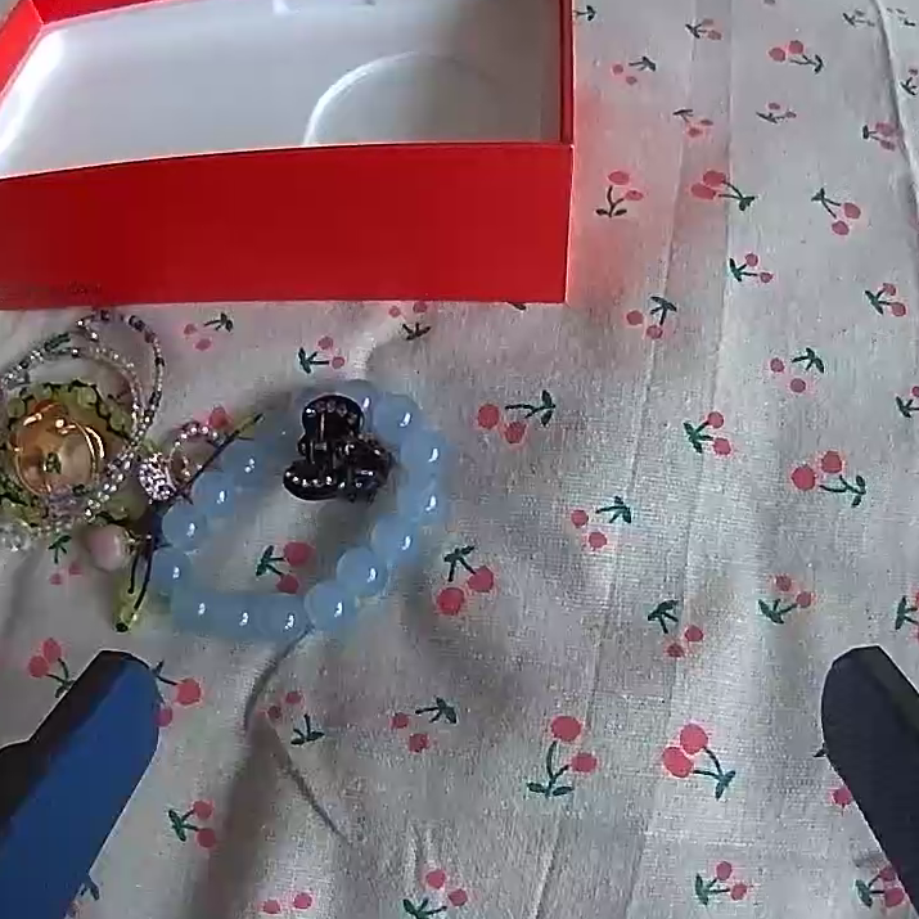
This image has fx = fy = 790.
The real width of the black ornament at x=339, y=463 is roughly 2 cm.
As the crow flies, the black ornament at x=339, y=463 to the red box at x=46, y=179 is 10 cm.
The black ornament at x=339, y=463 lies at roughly 18 cm from the camera.
